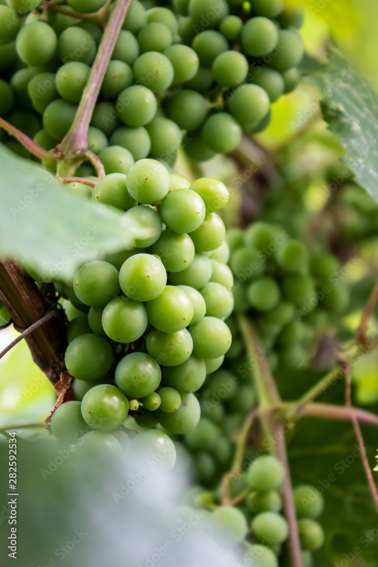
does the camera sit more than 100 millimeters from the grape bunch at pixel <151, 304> Yes.
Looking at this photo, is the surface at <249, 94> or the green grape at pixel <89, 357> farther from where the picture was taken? The surface at <249, 94>.
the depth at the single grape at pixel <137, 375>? 228 millimeters.
